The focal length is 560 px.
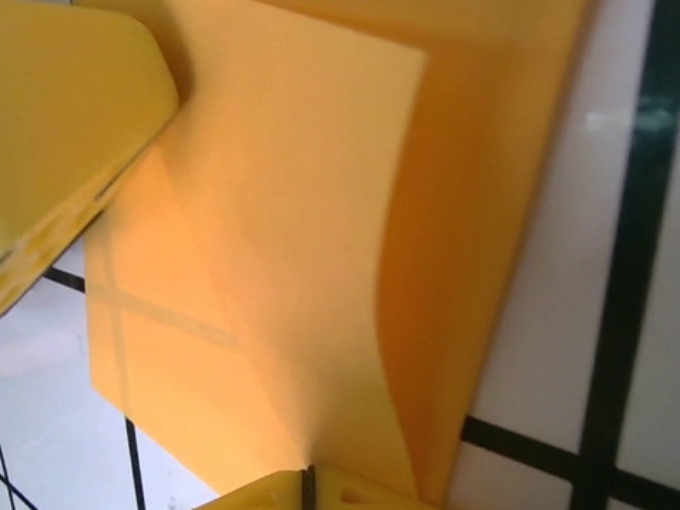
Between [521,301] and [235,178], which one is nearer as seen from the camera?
[521,301]

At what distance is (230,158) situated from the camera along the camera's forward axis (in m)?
0.089

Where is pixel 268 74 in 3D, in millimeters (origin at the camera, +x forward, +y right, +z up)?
(81, -10, 25)

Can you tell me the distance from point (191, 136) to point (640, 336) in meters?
0.071

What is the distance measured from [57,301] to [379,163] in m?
0.107

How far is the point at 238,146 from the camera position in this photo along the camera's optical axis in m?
0.088

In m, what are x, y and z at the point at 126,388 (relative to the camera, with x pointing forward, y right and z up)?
(0.128, -0.051, -0.031)

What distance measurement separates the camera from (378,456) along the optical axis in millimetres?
83

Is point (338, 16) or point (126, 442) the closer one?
point (338, 16)

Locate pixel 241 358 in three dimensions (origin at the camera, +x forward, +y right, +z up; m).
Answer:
(0.099, -0.018, -0.018)

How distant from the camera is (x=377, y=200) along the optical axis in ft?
0.244

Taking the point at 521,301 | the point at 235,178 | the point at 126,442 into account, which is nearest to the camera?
the point at 521,301

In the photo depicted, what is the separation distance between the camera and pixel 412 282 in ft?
0.242

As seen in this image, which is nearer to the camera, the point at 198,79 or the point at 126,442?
the point at 198,79

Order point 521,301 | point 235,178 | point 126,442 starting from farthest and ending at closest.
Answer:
1. point 126,442
2. point 235,178
3. point 521,301

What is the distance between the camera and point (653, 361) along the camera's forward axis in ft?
0.192

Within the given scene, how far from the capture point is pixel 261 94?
0.271 feet

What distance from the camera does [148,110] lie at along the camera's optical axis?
0.280 feet

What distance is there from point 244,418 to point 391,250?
4.8 centimetres

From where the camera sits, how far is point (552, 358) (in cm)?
6.5

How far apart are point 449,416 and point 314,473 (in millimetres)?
24

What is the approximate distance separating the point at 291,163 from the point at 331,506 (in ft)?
0.158
